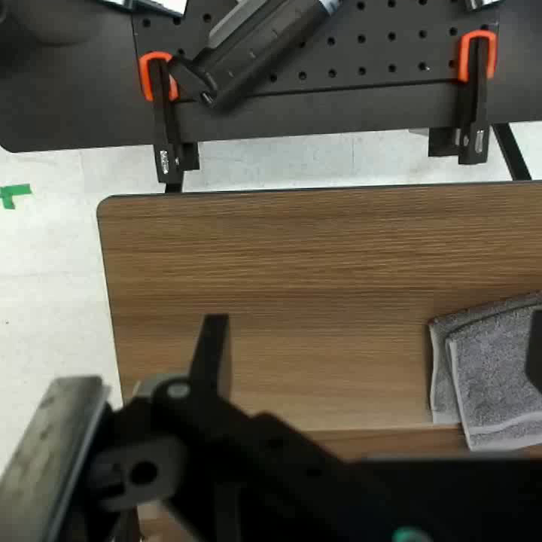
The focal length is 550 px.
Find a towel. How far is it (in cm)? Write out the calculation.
Pixel: (496, 361)
Opposite edges: (511, 298), (525, 447)
Apparent size = √((525 − 511)² + (447 − 298)²) = 150 px
Actual size ≈ 17.0 cm
Distance from the camera = focal length × actual size / apparent size = 550 × 17.0 / 150 = 62.3 cm
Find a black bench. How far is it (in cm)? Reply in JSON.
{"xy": [327, 113], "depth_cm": 47.5}
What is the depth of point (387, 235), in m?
0.578
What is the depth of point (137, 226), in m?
0.549
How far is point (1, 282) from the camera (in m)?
1.256
